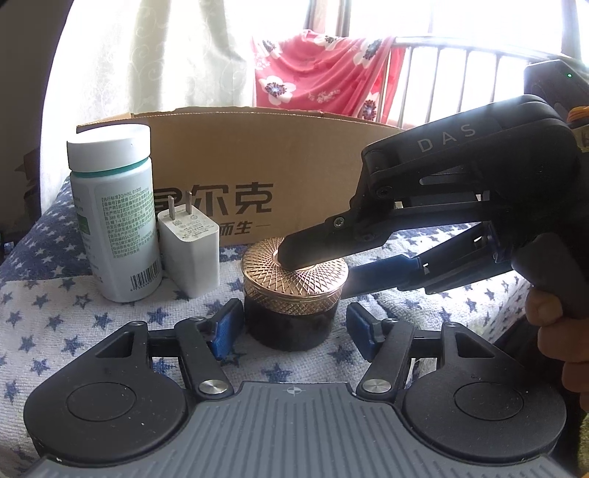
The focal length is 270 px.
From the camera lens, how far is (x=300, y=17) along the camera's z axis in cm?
148.7

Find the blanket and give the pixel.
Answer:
[55, 313]

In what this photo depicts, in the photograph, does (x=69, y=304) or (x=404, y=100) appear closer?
(x=69, y=304)

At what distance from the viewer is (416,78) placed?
0.959 metres

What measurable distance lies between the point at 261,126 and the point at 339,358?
0.512ft

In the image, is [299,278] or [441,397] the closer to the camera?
[441,397]

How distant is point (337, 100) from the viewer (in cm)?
122.0

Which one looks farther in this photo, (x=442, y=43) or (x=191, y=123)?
(x=442, y=43)

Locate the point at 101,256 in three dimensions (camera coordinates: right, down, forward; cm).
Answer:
(-11.8, 1.0, 13.6)

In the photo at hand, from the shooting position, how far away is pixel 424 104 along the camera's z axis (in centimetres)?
96.5

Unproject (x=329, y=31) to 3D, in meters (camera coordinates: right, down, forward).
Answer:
(0.227, -1.402, 1.448)

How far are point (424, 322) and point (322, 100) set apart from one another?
1311mm

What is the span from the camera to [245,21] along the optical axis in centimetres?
90.5

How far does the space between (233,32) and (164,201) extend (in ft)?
3.600

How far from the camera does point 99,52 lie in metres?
0.380

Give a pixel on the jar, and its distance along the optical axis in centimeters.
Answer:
(293,291), 12.3 centimeters

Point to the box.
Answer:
(295, 154)

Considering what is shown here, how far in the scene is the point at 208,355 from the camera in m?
0.074

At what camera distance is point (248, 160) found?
188 millimetres

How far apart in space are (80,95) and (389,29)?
152.4 cm
